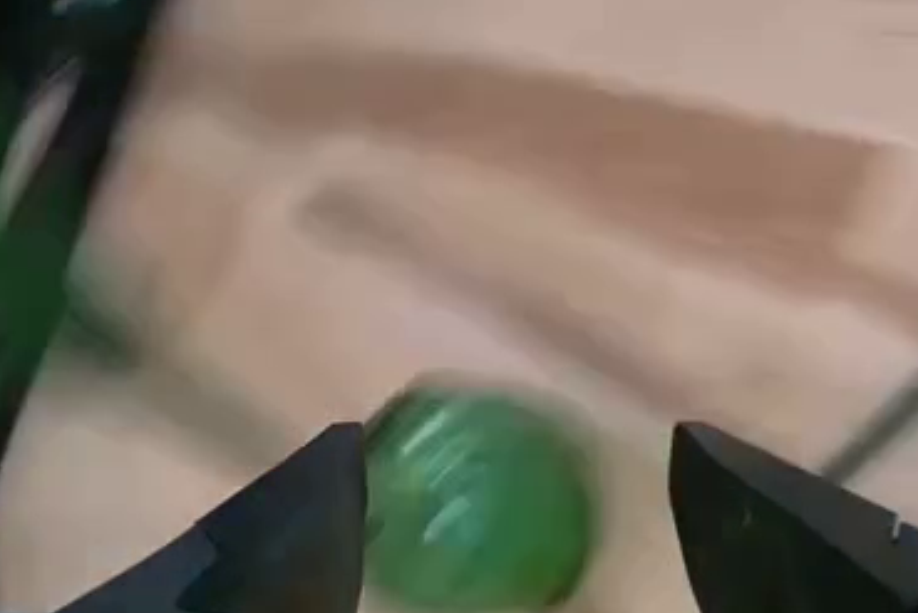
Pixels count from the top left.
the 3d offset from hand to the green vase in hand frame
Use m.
Left: 0.005 meters, down: 0.064 meters and forward: 0.087 meters
